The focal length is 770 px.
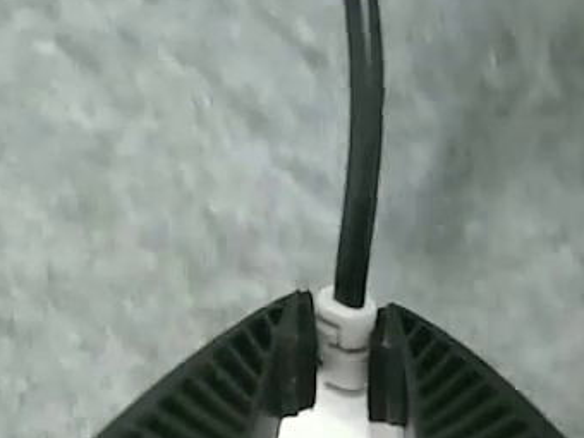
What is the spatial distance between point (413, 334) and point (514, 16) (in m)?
0.083

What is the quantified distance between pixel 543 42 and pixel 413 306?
2.61 inches

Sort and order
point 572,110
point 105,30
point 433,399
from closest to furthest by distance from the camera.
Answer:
point 433,399, point 572,110, point 105,30

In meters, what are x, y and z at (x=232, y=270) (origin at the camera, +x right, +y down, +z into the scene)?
(-0.014, 0.012, 0.188)

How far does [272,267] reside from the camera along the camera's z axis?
18.5 cm

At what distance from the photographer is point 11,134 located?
19.9 centimetres

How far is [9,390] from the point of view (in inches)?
8.17

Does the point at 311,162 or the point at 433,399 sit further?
the point at 311,162

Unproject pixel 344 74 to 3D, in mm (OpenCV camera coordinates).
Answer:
(12, -33, 175)

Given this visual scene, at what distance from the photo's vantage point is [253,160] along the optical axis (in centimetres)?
18.3

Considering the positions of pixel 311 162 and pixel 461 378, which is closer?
pixel 461 378

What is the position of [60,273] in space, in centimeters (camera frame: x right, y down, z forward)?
(-5.6, 1.3, 20.0)

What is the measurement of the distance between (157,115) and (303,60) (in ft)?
0.123

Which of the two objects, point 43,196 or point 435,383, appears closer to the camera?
point 435,383

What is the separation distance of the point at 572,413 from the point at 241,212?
0.089m

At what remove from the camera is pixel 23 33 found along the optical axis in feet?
0.641

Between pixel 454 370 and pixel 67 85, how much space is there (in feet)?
0.412

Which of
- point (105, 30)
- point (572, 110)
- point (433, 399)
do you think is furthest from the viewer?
point (105, 30)

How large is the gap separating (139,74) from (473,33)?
79 millimetres

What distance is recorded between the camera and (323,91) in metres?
0.177

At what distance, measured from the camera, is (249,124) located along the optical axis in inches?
7.18

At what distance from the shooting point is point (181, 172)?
0.618ft

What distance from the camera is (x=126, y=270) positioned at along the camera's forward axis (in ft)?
0.640
